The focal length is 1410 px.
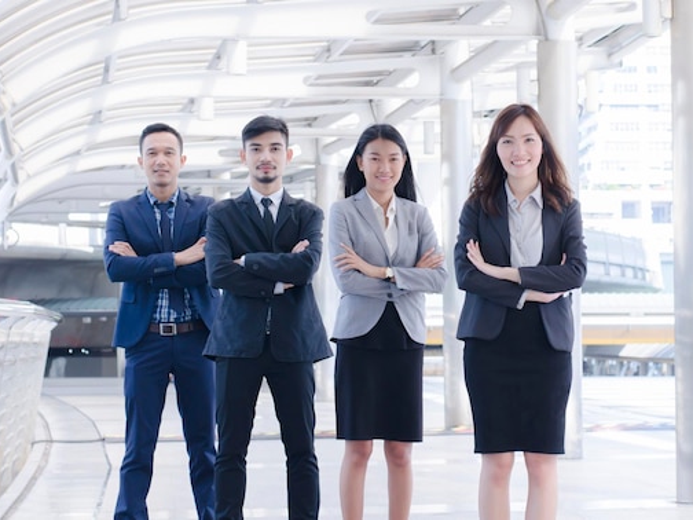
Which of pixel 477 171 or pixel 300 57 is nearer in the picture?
pixel 477 171

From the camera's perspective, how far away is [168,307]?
520 centimetres

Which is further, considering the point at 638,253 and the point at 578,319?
the point at 638,253

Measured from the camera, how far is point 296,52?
14.9 m

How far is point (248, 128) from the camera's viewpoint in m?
4.99

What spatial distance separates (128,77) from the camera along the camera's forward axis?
15.3 meters

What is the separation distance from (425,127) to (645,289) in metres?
44.4

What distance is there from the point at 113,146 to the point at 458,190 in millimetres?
9670

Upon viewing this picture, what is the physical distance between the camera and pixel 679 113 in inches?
282

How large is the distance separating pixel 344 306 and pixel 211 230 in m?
0.55

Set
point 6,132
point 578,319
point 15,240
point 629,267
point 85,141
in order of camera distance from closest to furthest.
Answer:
point 578,319 → point 6,132 → point 85,141 → point 15,240 → point 629,267

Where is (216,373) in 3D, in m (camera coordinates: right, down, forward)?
(-0.46, 0.40, 5.03)

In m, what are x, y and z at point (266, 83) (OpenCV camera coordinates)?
(-0.84, -1.84, 14.69)

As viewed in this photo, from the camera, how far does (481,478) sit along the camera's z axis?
472cm

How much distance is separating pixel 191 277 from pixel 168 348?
0.90 feet

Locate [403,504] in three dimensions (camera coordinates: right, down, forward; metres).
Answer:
(0.21, 0.88, 5.06)

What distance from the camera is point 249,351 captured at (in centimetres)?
491

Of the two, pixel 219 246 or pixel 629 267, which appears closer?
pixel 219 246

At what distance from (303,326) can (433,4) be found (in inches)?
252

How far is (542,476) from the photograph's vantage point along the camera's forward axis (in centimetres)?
463

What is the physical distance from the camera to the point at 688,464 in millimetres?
7030

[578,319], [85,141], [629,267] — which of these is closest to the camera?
[578,319]

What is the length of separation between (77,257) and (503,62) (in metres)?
29.4
